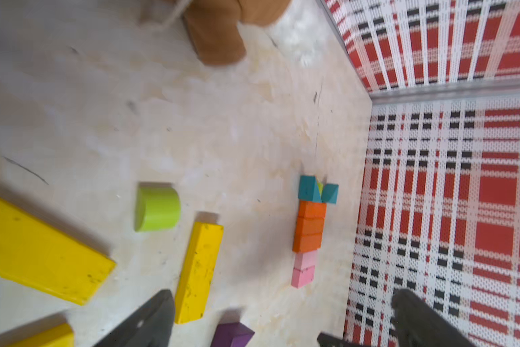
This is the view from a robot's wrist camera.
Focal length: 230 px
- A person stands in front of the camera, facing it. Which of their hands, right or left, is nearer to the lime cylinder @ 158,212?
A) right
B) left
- A
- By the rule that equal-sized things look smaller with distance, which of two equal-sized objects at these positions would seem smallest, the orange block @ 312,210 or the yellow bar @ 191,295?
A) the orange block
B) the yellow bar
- A
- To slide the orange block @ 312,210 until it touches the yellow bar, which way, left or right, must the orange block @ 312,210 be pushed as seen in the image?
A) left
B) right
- A
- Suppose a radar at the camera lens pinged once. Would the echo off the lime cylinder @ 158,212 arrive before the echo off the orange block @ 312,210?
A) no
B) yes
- B
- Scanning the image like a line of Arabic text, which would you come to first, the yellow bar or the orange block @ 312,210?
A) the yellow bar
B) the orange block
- B
